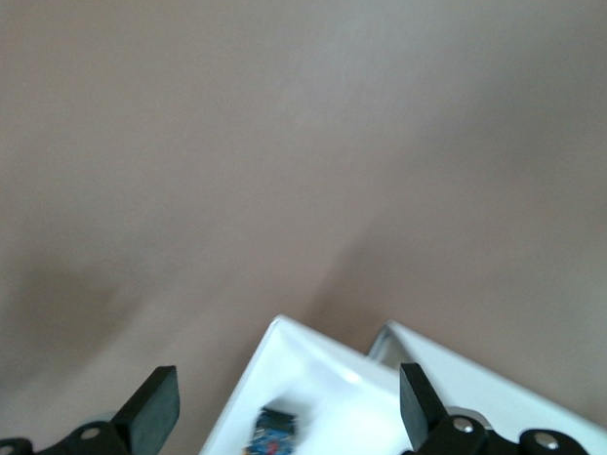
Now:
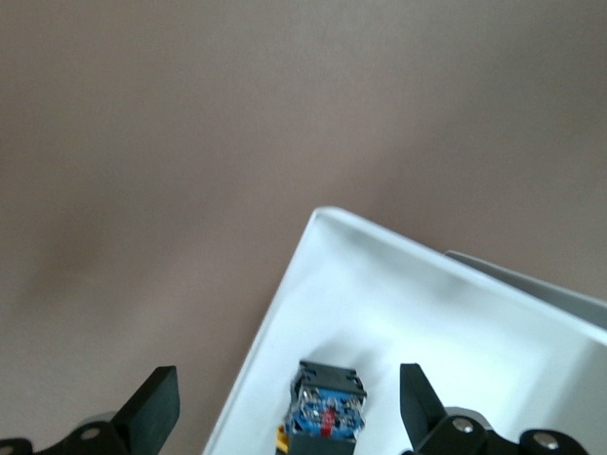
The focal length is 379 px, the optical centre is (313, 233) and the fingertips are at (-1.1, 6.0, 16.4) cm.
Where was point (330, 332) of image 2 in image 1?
[282, 390]
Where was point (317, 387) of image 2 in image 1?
[269, 427]
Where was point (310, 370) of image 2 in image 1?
[267, 414]
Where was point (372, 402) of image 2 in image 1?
[303, 437]
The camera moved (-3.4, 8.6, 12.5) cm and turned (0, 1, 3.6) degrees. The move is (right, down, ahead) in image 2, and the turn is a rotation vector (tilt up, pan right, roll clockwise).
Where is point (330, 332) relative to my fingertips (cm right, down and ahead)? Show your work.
In image 1: (282, 390)
Lens distortion: small
With the camera's turn undone = (282, 390) rotated by (0, -1, -3.6) degrees = (285, 392)
Disparity in y = 392 - 332 = 60 px
Pixels from centre = 392 - 233 = 159 px
Depth = (focal length * move down - pixels from centre * move ahead) / disparity = (379 * 8.6 - 159 * 12.5) / 60 = (3259.4 - 1987.5) / 60 = 1271.9 / 60 = 21.2 cm
Right of the camera = (x - centre x) * depth / focal length = (330 - 313) * 21.2 / 379 = 1.0 cm
Down from the camera = (y - centre y) * depth / focal length = (332 - 233) * 21.2 / 379 = 5.5 cm
From the fingertips = (right, down, depth) - fingertips = (1.0, 5.5, 21.2) - (-1.1, 6.0, 16.4) = (2.1, -0.5, 4.8) cm
Would the fingertips close on that exact spot? no
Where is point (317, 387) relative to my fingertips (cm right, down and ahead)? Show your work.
In image 1: (269, 427)
Lens distortion: small
With the camera's turn undone = (269, 427) rotated by (0, -1, -3.6) degrees = (275, 430)
Disparity in y = 430 - 387 = 43 px
Pixels from centre = 430 - 233 = 197 px
Depth = (focal length * move down - pixels from centre * move ahead) / disparity = (379 * 8.6 - 197 * 12.5) / 43 = (3259.4 - 2462.5) / 43 = 796.9 / 43 = 18.5 cm
Right of the camera = (x - centre x) * depth / focal length = (317 - 313) * 18.5 / 379 = 0.2 cm
Down from the camera = (y - centre y) * depth / focal length = (387 - 233) * 18.5 / 379 = 7.5 cm
From the fingertips = (right, down, depth) - fingertips = (0.2, 7.5, 18.5) - (-1.1, 6.0, 16.4) = (1.3, 1.5, 2.1) cm
Would the fingertips close on that exact spot? no
